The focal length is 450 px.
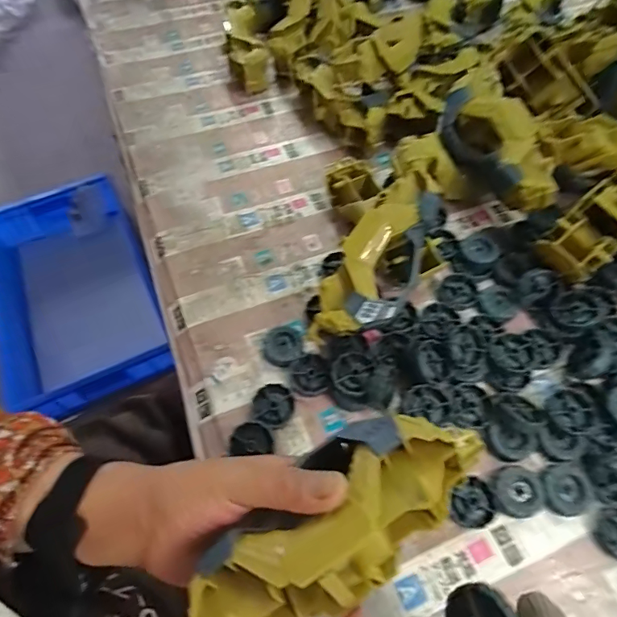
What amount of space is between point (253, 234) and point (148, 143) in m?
0.219

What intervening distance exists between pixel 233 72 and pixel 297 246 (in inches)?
13.54

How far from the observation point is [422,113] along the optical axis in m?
0.546

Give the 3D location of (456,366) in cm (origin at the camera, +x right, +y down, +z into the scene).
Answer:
(13.2, 5.2, 40.2)

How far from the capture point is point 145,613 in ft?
1.038

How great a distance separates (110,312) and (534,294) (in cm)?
118.6

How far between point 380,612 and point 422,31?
0.652 metres

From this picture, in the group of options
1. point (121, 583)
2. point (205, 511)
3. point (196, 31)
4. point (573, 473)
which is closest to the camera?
point (205, 511)

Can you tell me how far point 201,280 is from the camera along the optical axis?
473 millimetres

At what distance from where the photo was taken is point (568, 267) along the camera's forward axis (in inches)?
16.16

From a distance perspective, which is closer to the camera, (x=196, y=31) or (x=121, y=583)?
(x=121, y=583)

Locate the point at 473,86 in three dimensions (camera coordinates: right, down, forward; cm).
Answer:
(17.4, -23.5, 47.5)

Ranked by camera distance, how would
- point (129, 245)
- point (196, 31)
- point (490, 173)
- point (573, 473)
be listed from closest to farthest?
point (573, 473)
point (490, 173)
point (196, 31)
point (129, 245)

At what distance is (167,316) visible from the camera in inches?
18.28

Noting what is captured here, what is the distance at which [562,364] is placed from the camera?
41.6cm

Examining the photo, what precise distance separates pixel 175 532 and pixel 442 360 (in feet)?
0.834

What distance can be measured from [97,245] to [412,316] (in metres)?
1.223

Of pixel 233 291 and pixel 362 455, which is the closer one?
pixel 362 455

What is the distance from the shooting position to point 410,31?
57.6 centimetres

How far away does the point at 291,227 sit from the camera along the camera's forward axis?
0.513 metres

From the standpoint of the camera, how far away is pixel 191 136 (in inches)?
23.66

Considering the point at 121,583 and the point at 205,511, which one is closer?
the point at 205,511

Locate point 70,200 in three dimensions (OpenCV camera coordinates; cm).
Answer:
(-72.4, -32.7, 136.6)
